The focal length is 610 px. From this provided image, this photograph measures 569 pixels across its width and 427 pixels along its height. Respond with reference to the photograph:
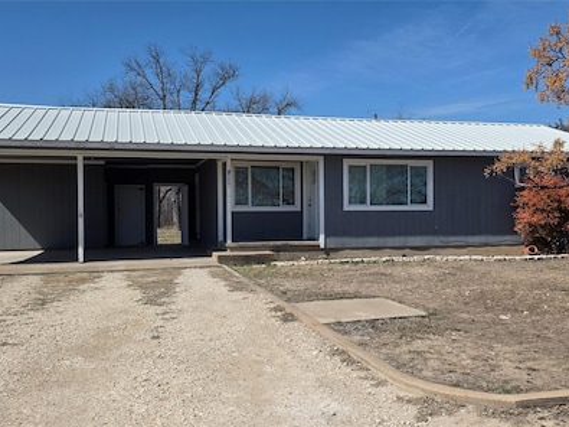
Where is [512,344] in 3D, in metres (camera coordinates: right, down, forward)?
(2.25, 1.29, 5.95)

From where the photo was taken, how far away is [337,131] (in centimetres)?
1683

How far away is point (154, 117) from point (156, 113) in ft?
2.80

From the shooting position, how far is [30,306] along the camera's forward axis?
8.77m

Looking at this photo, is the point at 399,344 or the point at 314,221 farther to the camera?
the point at 314,221

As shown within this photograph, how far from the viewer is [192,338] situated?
6.57 m

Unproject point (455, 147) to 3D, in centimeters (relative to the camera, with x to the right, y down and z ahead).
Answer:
(429, -164, 1514)

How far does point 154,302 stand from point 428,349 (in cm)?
454

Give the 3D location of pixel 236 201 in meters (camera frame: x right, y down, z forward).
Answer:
(-1.19, -0.31, 15.55)

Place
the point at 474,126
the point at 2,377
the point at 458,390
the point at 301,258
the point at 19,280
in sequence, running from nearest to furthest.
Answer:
the point at 458,390 → the point at 2,377 → the point at 19,280 → the point at 301,258 → the point at 474,126

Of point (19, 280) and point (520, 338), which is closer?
point (520, 338)

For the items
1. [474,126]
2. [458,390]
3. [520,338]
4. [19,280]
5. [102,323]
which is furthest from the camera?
[474,126]

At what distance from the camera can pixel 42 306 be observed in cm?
875

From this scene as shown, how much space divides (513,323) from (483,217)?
357 inches

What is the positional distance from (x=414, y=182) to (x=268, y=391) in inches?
445

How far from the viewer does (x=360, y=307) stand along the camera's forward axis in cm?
793

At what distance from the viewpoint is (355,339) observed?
242 inches

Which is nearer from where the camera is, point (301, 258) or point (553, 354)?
point (553, 354)

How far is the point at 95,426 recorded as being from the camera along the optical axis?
160 inches

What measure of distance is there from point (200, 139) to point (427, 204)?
5802 millimetres

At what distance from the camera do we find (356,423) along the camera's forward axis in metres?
4.01

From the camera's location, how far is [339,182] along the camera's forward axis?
14.9 m

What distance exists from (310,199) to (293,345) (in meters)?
9.96
